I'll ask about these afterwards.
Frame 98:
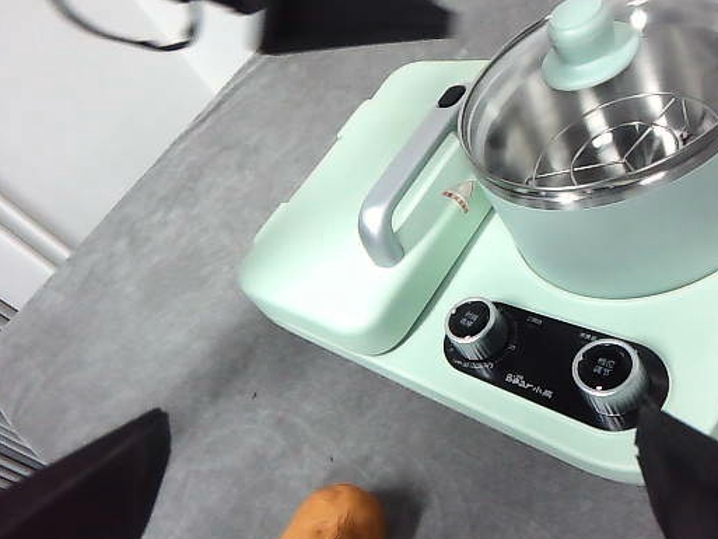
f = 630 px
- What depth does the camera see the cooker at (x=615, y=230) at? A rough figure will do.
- 0.30 m
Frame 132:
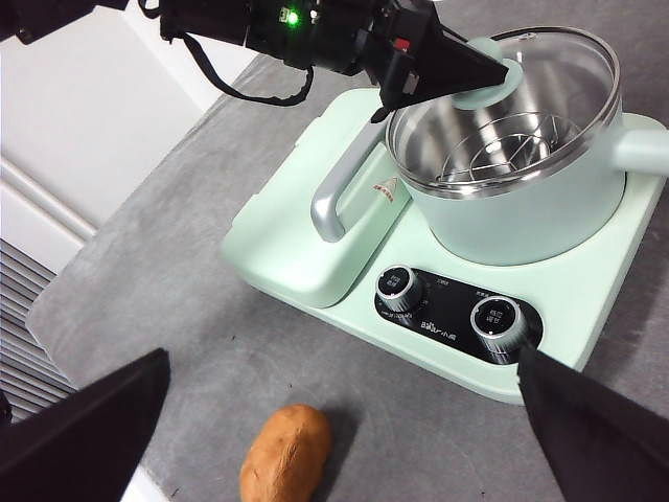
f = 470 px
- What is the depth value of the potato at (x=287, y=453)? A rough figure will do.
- 0.35 m
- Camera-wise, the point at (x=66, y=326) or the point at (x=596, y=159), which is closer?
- The point at (x=596, y=159)
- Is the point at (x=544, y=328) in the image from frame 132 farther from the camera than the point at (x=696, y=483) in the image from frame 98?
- Yes
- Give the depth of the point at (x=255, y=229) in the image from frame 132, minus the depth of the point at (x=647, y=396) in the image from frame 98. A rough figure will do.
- 0.18 m
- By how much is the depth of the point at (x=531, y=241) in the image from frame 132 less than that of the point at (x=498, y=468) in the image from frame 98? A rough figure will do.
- 0.06 m
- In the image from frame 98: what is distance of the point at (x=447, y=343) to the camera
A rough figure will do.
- 0.38 m
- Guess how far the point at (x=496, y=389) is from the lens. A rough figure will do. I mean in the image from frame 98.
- 0.35 m
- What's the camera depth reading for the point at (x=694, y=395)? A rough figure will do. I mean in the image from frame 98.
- 0.29 m
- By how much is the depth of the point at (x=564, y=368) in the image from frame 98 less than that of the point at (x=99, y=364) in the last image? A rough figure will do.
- 0.29 m
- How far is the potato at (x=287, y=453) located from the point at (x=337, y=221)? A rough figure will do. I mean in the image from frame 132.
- 0.19 m
